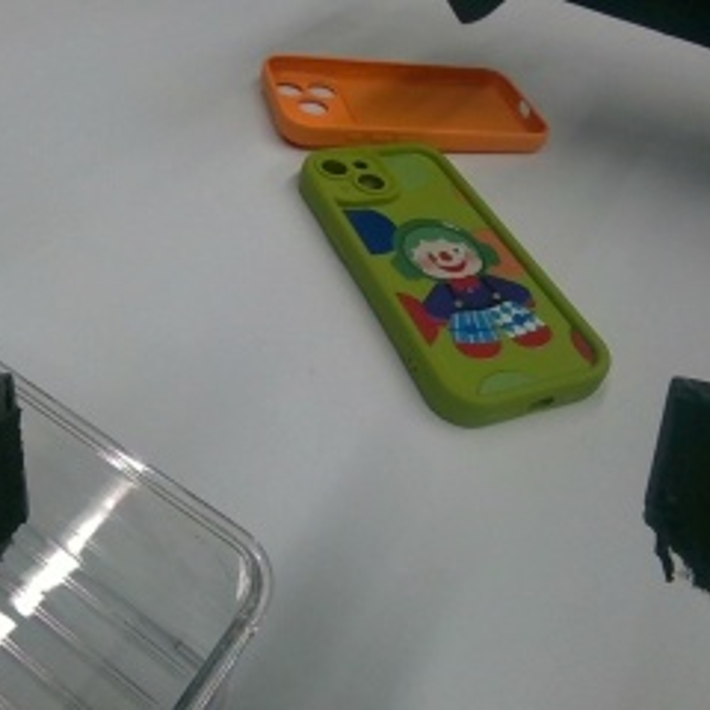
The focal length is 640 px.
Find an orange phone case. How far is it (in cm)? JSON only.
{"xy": [406, 102], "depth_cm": 36.3}
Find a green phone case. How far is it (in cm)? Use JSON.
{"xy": [457, 279], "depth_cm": 25.8}
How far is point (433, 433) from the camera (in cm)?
22.3
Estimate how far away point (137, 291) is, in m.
0.245
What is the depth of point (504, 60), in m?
0.417
